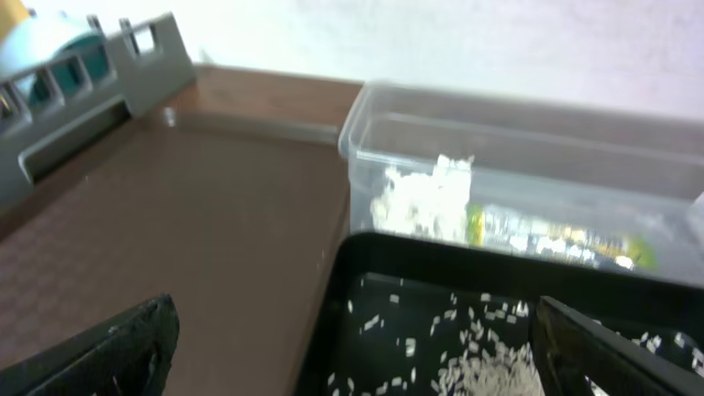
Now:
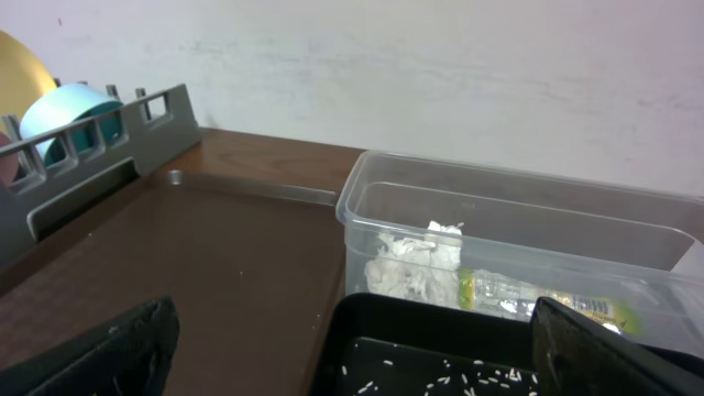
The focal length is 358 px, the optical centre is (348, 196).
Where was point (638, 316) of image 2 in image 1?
[653, 249]
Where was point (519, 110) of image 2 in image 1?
[537, 36]
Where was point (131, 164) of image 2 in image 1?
[123, 104]
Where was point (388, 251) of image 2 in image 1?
[395, 187]
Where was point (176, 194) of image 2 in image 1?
[173, 135]
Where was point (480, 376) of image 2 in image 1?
[487, 309]
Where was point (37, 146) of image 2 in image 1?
[17, 84]
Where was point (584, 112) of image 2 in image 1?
[610, 36]
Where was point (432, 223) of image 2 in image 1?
[441, 158]
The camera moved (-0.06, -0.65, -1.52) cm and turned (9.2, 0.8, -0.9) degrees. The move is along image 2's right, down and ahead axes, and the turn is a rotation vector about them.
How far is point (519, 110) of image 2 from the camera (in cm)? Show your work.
Match in image 1: (537, 36)
Lens distortion: small
Without the rotation = (537, 36) rotated by (-9.2, -0.8, 0.9) degrees = (522, 104)
Disparity in y = 104 − 110 = -6 px, too small to triangulate
Depth ≈ 53.9 cm
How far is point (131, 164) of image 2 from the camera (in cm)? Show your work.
Match in image 1: (123, 104)
Lens distortion: small
Without the rotation = (123, 104) rotated by (-9.2, -0.8, 0.9) degrees = (123, 159)
Disparity in x = 123 − 131 = -8 px, too small to triangulate
Depth ≈ 47.6 cm
